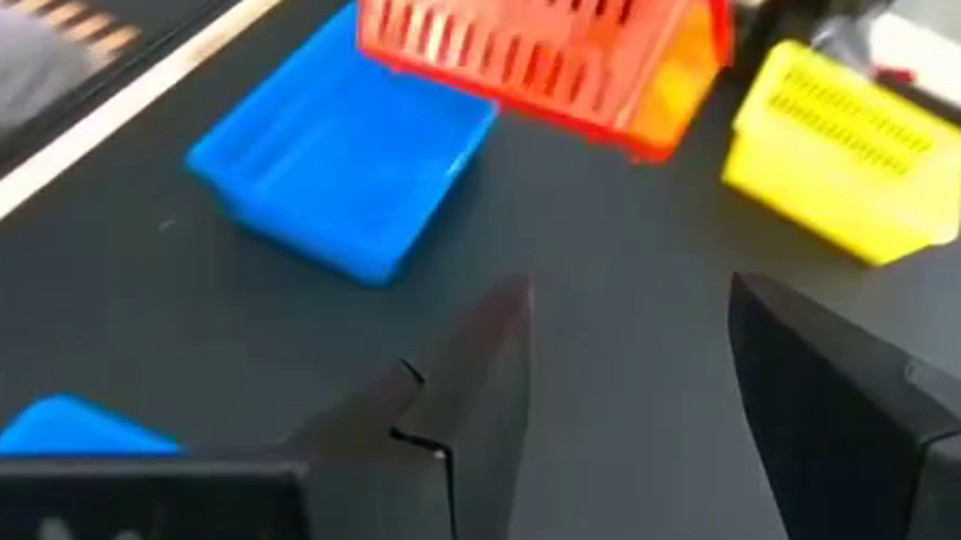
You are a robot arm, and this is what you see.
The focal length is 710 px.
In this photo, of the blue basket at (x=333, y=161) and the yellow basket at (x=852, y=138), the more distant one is the yellow basket.
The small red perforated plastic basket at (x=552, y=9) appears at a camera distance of 7.3 in.
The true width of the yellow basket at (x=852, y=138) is 6.1 in.
